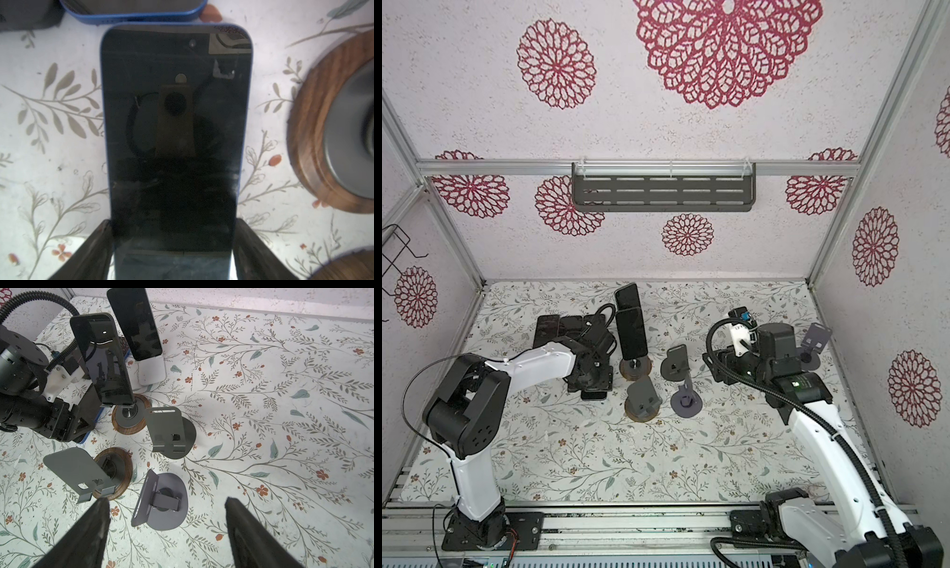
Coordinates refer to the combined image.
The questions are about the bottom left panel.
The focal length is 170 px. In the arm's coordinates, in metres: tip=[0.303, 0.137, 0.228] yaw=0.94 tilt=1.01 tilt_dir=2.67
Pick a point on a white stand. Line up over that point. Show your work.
White stand: at (152, 369)
Going straight down, the gripper lands at: (198, 512)
Error right in the picture ≈ -0.083 m
Error up in the picture ≈ 0.288 m
Picture right, in the arm's axes = (cos(yaw), sin(yaw)) = (cos(0.94), sin(0.94)) = (0.590, 0.808)
Picture up, in the arm's axes = (-sin(yaw), cos(yaw)) = (-0.808, 0.590)
Move = error right × picture right + error up × picture up = -0.083 × (0.590, 0.808) + 0.288 × (-0.808, 0.590) = (-0.282, 0.103) m
Goal = tip + move = (0.303, 0.137) + (-0.282, 0.103) = (0.021, 0.240) m
Length of the move = √((-0.282)² + 0.103²) = 0.300 m
Lined up already (within 0.02 m)? 0.300 ≥ 0.02, so no
